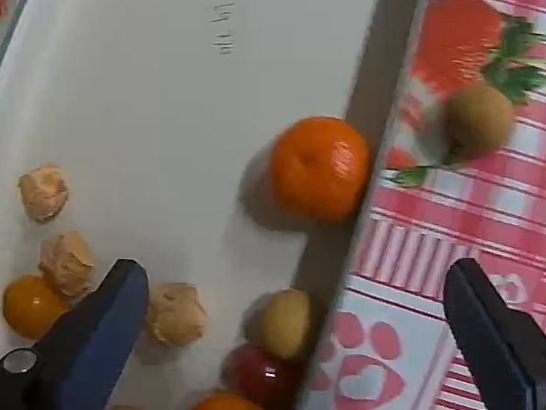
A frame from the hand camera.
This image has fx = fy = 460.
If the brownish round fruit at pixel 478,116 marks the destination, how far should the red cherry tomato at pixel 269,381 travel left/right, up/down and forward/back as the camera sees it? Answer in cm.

Right 7.8 cm, up 10.3 cm, back 0.5 cm

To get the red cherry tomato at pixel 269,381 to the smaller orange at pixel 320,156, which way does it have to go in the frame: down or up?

Up

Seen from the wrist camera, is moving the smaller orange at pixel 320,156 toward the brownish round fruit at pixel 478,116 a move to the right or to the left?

Right

